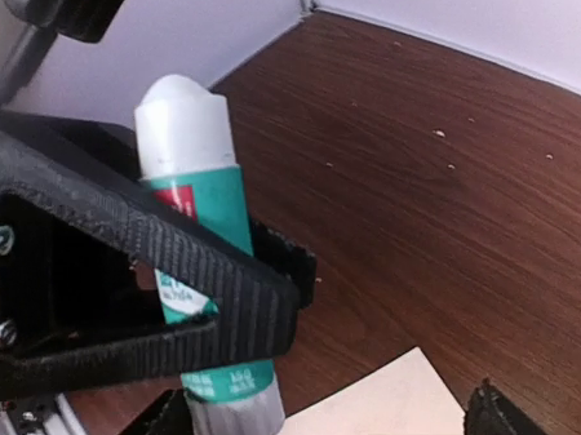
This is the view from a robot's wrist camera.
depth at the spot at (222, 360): 3.2 inches
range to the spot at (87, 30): 4.1 inches
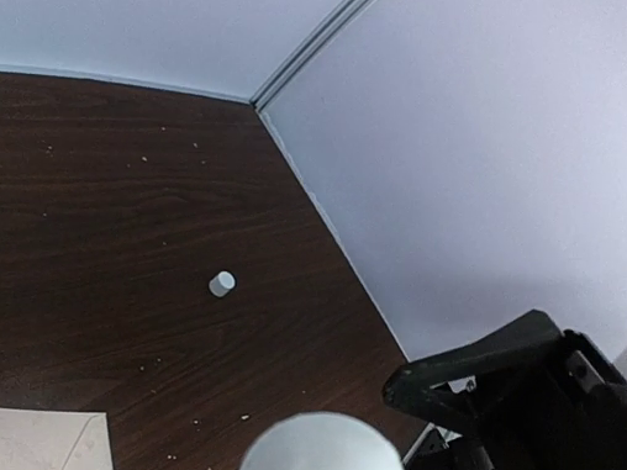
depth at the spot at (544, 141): 23.3 inches
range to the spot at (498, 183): 25.4 inches
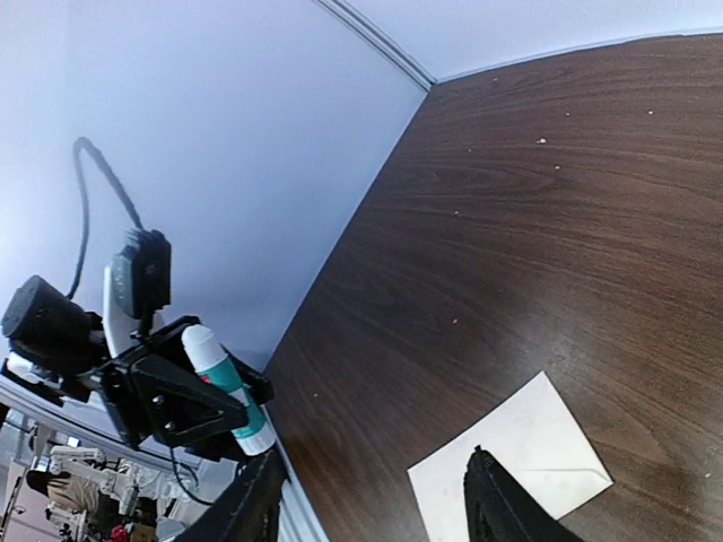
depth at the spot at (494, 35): 20.9 inches
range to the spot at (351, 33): 27.2 inches
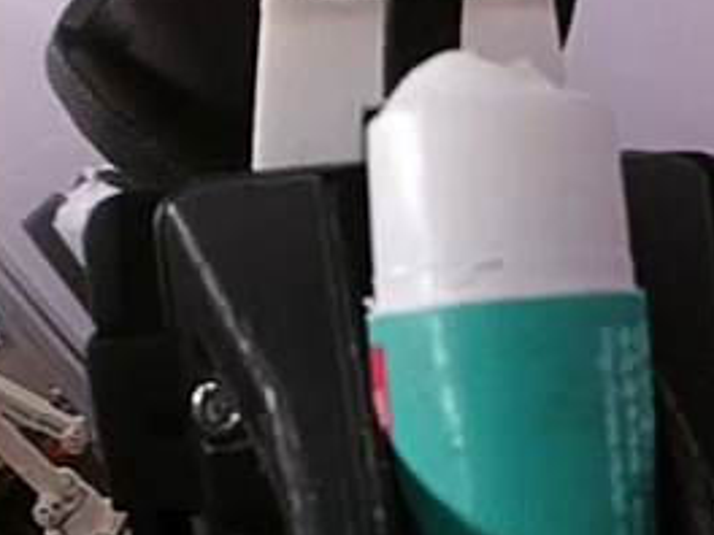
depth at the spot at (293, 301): 3.5 inches
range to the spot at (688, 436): 2.7 inches
